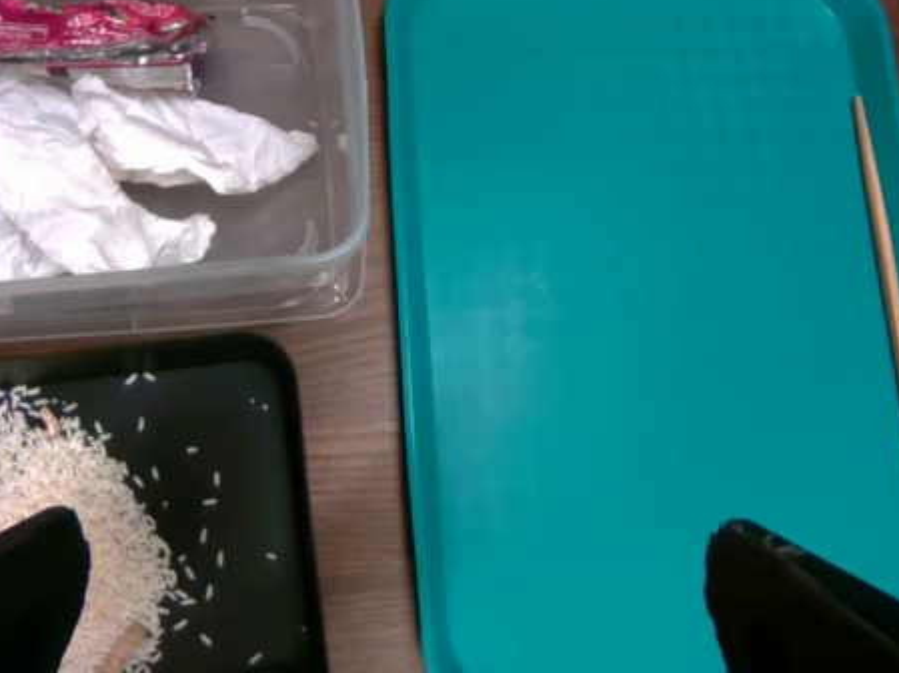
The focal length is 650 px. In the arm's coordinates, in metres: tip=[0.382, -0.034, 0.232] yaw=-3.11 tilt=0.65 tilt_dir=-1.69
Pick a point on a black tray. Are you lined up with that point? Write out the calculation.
Black tray: at (219, 405)
Going straight down, the gripper lands at: (344, 466)
Error right in the image ≈ -0.062 m
Error up in the image ≈ 0.029 m
Image right, in the arm's axes = (cos(yaw), sin(yaw)) = (cos(-3.11), sin(-3.11)) = (-1.000, -0.032)
Image up, in the arm's axes = (-sin(yaw), cos(yaw)) = (0.032, -1.000)
Move = error right × image right + error up × image up = -0.062 × (-1.000, -0.032) + 0.029 × (0.032, -1.000) = (0.063, -0.027) m
Target = tip + move = (0.382, -0.034) + (0.063, -0.027) = (0.445, -0.061) m
Distance to move = √(0.063² + (-0.027)²) = 0.069 m
Lined up (within 0.02 m)? 0.069 ≥ 0.02, so no
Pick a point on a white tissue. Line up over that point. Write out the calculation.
White tissue: at (169, 139)
Going straight down, the gripper lands at: (344, 466)
Error right in the image ≈ -0.084 m
Error up in the image ≈ 0.148 m
Image right, in the arm's axes = (cos(yaw), sin(yaw)) = (cos(-3.11), sin(-3.11)) = (-1.000, -0.032)
Image up, in the arm's axes = (-sin(yaw), cos(yaw)) = (0.032, -1.000)
Move = error right × image right + error up × image up = -0.084 × (-1.000, -0.032) + 0.148 × (0.032, -1.000) = (0.089, -0.145) m
Target = tip + move = (0.382, -0.034) + (0.089, -0.145) = (0.471, -0.179) m
Distance to move = √(0.089² + (-0.145)²) = 0.170 m
Lined up before moving (within 0.02 m)? 0.170 ≥ 0.02, so no
